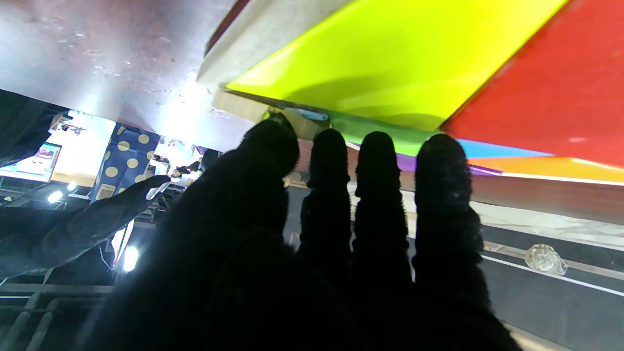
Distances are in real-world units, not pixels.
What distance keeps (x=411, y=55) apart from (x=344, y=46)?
0.055 feet

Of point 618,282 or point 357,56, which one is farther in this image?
point 618,282

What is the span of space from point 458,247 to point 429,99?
53 millimetres

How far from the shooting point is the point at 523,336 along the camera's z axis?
1.260 ft

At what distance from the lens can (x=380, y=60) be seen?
0.230 feet

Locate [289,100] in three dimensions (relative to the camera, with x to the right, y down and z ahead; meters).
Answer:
(-0.011, -0.031, 0.116)

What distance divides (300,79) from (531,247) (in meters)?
0.474

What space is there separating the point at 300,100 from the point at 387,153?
0.043 meters

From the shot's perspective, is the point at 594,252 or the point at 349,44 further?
the point at 594,252

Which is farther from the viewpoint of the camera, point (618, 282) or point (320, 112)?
point (618, 282)

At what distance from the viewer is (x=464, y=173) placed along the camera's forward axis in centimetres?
9.2

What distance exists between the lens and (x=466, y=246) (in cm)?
9.5

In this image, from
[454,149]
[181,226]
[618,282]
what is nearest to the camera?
[181,226]

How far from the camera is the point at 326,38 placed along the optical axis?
0.223 feet

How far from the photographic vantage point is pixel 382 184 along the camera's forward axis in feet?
0.344

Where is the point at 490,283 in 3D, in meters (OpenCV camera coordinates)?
(0.284, 0.181, 0.426)

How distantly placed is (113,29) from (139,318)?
10.5cm

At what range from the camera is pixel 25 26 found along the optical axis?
0.116m

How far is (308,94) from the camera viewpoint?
0.103 metres

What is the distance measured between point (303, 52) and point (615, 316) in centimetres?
49.8

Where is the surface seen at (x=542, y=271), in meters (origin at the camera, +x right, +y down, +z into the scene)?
(0.332, 0.146, 0.383)

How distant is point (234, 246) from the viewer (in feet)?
0.203

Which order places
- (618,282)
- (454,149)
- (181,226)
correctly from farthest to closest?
(618,282) → (454,149) → (181,226)
